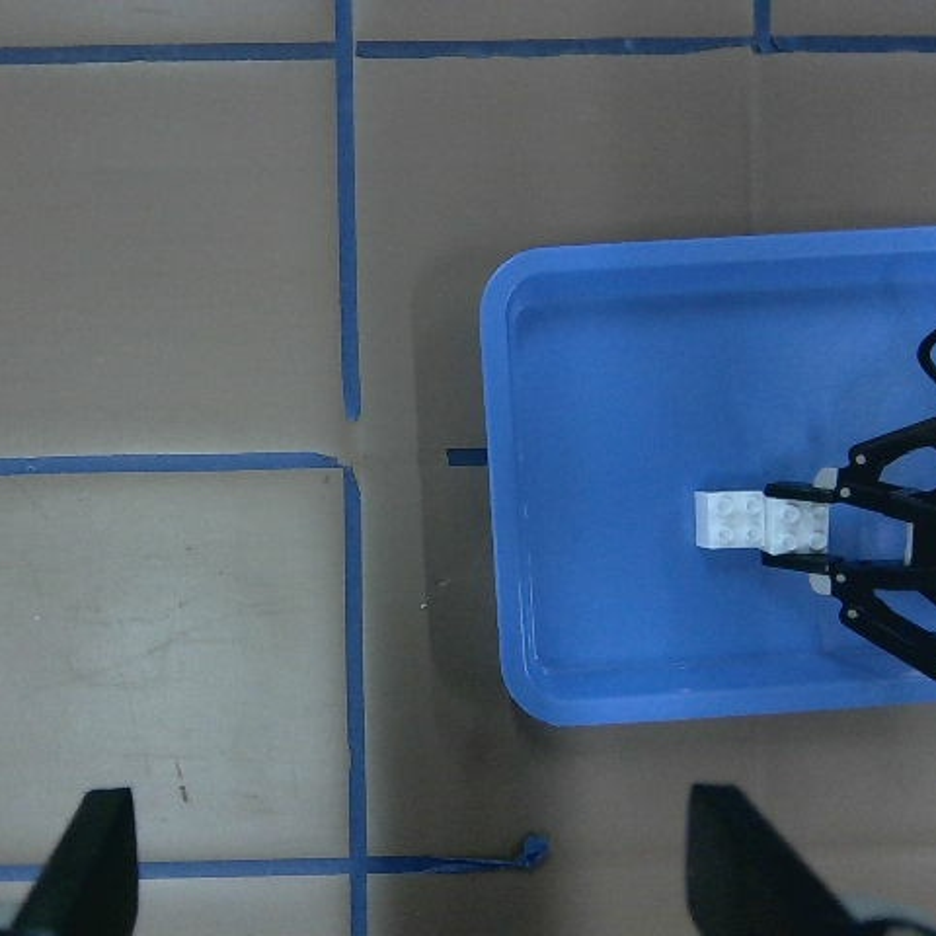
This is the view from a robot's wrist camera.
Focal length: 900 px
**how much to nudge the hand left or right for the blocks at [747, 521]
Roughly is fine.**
Roughly 8 inches to the right.

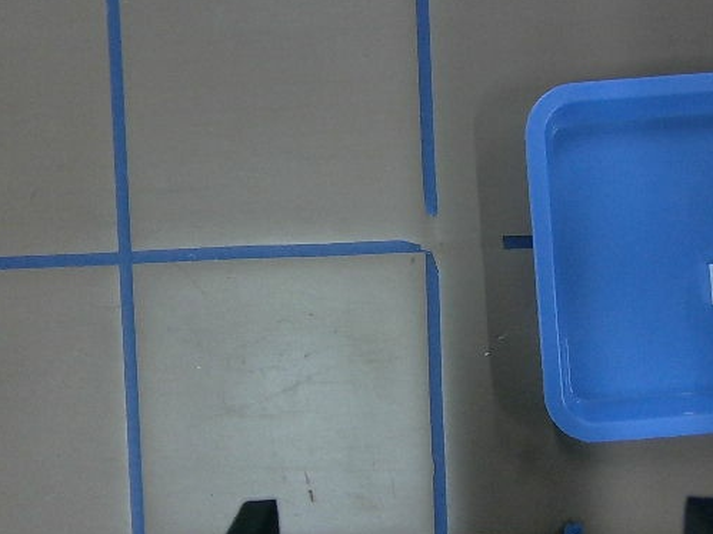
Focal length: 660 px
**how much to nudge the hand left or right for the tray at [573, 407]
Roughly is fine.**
Roughly 4 inches to the right.

